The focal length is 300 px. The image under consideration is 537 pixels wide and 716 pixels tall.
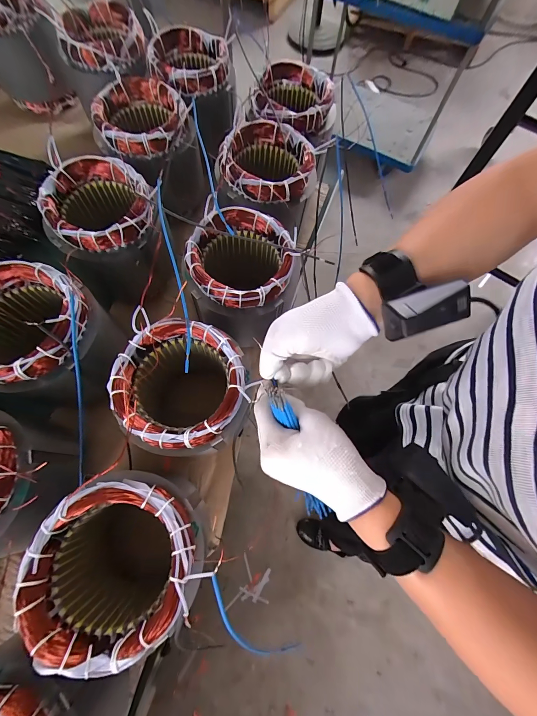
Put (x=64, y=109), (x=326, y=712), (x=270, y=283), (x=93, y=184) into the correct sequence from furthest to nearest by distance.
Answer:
(x=326, y=712), (x=64, y=109), (x=93, y=184), (x=270, y=283)

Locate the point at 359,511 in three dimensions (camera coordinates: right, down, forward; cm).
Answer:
(6.9, 11.7, 22.5)

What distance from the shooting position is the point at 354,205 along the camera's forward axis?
5.201 ft

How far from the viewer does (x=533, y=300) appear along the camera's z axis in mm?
187

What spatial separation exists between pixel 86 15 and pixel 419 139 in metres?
1.979

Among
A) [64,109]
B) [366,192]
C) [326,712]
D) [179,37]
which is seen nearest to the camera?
[179,37]

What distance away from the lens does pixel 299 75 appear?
0.520 metres

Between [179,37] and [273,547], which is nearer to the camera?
[179,37]

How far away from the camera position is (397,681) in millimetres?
913

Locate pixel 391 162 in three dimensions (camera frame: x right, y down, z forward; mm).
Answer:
(708, -1128, 1702)

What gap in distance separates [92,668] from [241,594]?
973mm

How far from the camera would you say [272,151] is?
487 mm

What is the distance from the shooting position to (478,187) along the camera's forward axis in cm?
26.7

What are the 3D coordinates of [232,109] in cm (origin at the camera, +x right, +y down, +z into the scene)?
(-6.8, -46.2, 55.0)

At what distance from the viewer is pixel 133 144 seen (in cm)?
43.3

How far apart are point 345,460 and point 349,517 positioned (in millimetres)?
43

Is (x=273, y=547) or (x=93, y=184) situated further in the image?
(x=273, y=547)

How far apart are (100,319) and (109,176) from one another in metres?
0.210

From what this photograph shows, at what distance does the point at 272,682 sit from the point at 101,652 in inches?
41.94

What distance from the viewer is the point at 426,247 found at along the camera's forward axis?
0.261 m

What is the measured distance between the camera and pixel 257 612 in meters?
1.027

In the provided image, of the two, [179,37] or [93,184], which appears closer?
[93,184]

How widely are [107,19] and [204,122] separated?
25.3 cm
